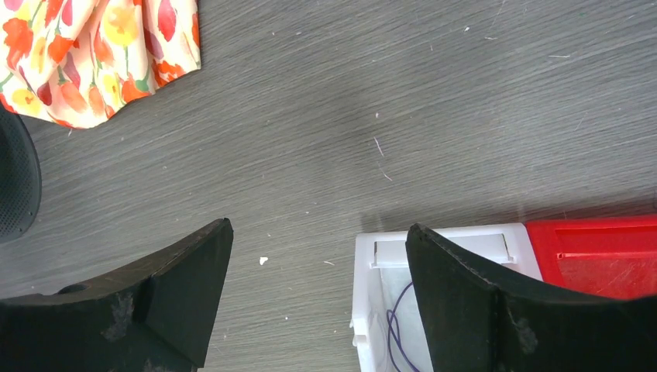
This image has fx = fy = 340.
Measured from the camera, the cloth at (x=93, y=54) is 29 cm away.
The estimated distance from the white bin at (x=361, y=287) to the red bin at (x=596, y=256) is 15 cm.
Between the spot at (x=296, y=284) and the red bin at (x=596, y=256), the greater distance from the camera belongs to the spot at (x=296, y=284).
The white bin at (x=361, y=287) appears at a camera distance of 24 cm.
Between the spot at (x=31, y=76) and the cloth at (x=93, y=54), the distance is 5 cm.
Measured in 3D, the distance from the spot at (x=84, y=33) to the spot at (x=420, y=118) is 29 cm.
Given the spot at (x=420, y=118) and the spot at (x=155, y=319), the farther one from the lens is the spot at (x=420, y=118).
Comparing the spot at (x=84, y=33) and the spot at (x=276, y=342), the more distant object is the spot at (x=276, y=342).
